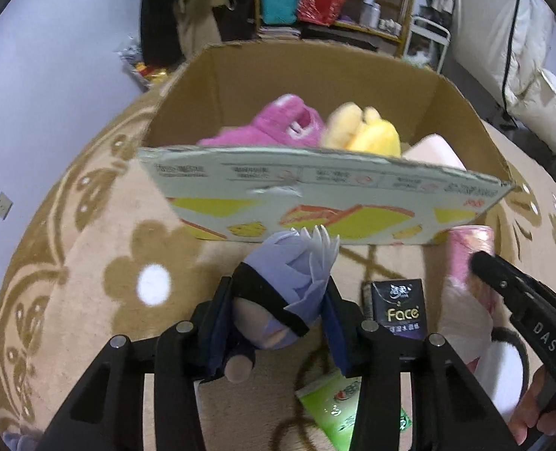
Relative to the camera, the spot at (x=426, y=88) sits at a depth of one hundred seventy-four millimetres.
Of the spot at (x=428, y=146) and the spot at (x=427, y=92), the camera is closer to the spot at (x=428, y=146).
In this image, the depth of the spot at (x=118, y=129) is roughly two hundred eighty-seven millimetres.
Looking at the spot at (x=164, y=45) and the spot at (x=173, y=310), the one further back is the spot at (x=164, y=45).
